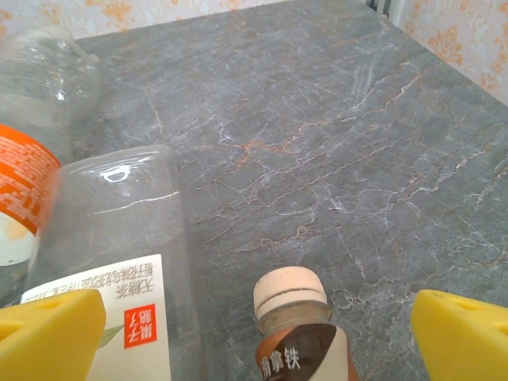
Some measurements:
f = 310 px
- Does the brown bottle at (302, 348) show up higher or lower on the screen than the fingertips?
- lower
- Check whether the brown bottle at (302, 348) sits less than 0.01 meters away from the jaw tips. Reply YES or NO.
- NO
